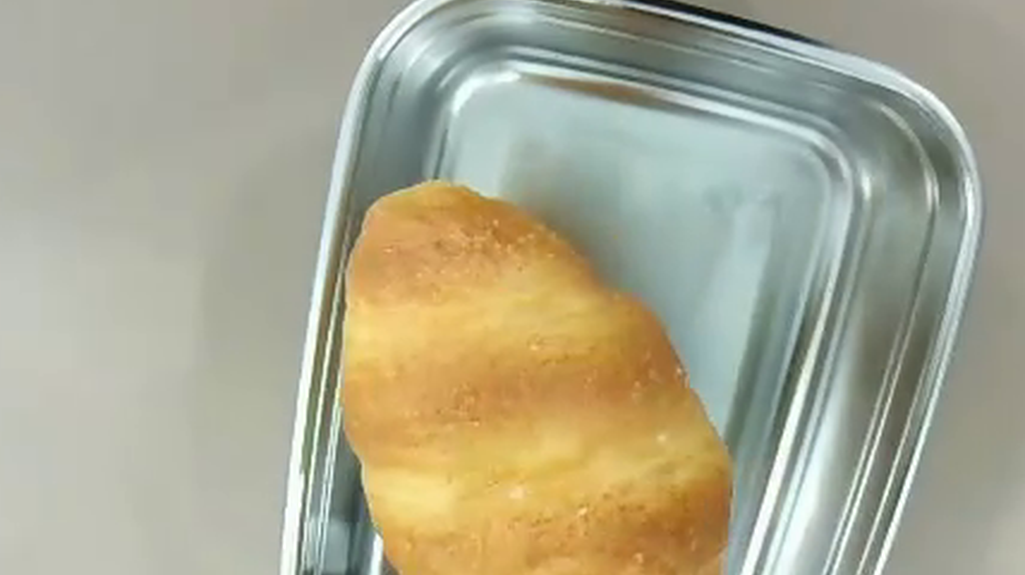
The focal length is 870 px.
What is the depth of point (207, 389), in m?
0.225
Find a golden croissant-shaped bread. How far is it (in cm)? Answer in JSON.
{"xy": [544, 461], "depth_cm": 10.4}
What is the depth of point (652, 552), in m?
0.104
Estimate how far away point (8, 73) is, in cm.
20.2
